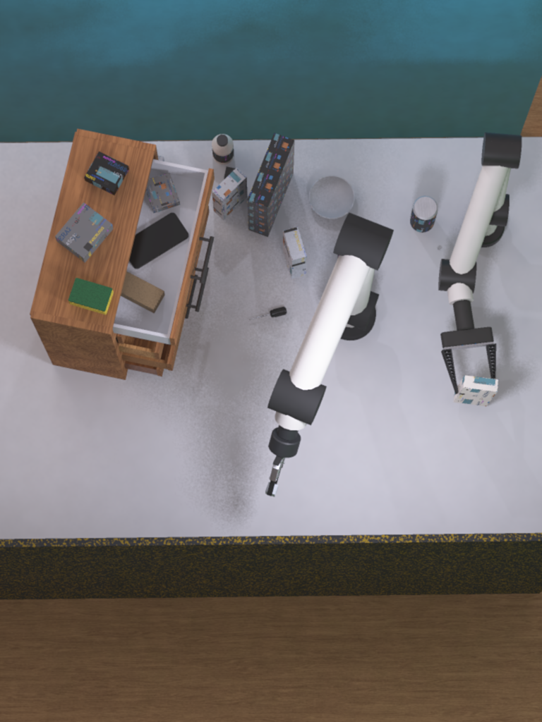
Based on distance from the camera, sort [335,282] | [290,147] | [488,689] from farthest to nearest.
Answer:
[488,689]
[290,147]
[335,282]

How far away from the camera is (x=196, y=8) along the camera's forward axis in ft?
17.353

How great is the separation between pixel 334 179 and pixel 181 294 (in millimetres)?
745

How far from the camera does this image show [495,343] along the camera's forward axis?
5058 millimetres

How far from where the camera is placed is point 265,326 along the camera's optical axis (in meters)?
5.190

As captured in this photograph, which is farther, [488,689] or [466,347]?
[488,689]

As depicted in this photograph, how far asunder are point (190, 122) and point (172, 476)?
1479 mm

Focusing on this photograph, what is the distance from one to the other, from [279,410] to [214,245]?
73.2 centimetres

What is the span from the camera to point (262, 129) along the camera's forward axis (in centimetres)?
621.4

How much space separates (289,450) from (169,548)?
427 millimetres

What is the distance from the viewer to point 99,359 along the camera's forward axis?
4.974 m

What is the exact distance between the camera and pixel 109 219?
473.9 cm

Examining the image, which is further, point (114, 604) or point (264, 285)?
point (114, 604)

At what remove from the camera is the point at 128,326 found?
4.774 metres

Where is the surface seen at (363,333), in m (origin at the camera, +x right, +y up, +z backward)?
(0.243, 0.071, -5.152)

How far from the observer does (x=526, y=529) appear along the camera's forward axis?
199.45 inches

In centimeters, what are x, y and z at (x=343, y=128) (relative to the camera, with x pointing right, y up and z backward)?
(22.9, 73.6, -621.6)
